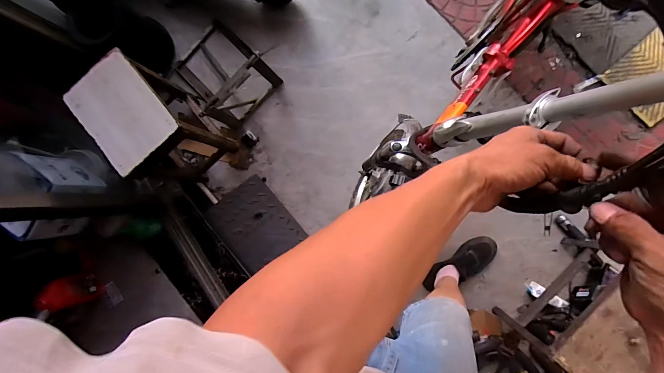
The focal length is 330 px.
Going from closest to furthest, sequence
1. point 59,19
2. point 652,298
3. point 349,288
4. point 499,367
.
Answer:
1. point 349,288
2. point 652,298
3. point 499,367
4. point 59,19

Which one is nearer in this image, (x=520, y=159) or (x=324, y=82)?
(x=520, y=159)

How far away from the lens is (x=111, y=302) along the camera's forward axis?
133.1 cm

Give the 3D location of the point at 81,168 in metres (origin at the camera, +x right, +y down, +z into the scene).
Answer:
(-0.822, -0.058, 1.087)

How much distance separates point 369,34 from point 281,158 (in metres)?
0.59

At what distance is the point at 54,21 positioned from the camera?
1243 millimetres

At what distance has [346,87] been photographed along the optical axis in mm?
1276

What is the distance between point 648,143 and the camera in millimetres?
1102

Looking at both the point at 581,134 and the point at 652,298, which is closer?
the point at 652,298

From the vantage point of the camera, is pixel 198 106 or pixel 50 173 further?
pixel 198 106

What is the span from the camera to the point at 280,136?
1301 mm

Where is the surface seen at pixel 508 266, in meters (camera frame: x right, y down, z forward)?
(0.647, 0.296, 1.176)

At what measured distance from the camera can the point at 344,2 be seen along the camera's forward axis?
1324mm

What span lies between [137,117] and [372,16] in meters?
0.90

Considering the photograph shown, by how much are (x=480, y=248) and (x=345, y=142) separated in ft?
2.04

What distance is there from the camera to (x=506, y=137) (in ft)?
1.10

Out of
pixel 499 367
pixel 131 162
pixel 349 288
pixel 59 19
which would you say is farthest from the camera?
pixel 59 19

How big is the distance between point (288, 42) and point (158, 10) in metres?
0.52

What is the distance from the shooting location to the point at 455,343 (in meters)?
0.59

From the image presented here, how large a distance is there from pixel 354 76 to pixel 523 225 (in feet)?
2.73

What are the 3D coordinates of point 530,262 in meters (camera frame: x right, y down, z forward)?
(0.711, 0.272, 1.142)

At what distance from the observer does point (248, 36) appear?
1.30 m

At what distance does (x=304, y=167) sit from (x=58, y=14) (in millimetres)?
1089
